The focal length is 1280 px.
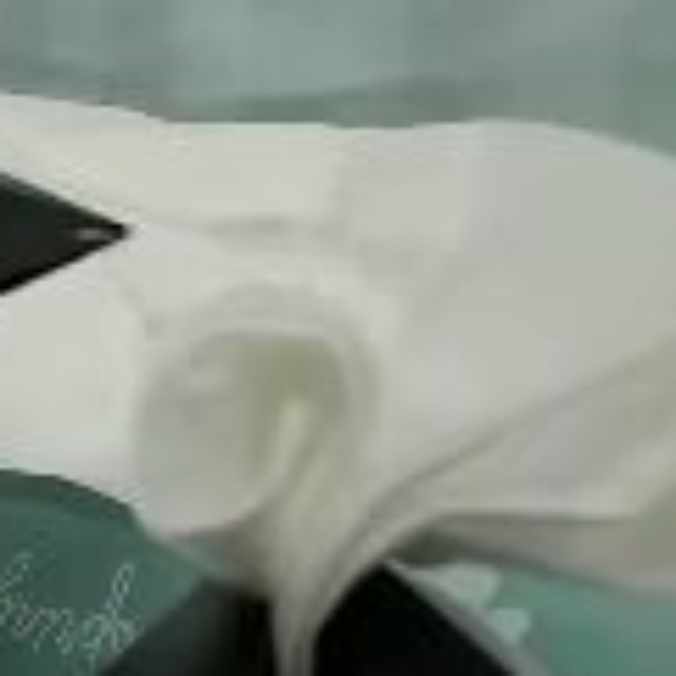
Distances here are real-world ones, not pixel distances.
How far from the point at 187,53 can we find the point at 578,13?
0.573ft

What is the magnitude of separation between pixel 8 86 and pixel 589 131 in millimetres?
294

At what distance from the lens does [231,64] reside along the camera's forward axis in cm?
51.4

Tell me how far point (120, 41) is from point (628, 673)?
33.2cm

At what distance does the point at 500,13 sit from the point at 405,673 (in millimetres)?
340

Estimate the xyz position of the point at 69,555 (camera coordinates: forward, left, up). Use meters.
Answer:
(0.547, 0.115, -0.094)

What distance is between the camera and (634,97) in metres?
0.416

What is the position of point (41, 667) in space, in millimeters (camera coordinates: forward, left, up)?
(550, 128, -142)

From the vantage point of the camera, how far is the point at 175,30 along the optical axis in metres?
0.532

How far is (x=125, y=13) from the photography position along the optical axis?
0.551 metres

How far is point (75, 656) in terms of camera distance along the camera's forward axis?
1.770ft

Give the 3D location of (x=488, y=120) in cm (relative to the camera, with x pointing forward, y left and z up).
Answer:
(44.5, -5.2, 7.6)

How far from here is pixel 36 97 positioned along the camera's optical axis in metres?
0.580

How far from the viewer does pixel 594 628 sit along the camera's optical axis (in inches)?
16.19

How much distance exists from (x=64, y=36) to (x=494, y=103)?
0.739ft

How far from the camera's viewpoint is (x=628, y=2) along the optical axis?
0.418 meters

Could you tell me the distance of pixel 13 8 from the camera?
0.593m
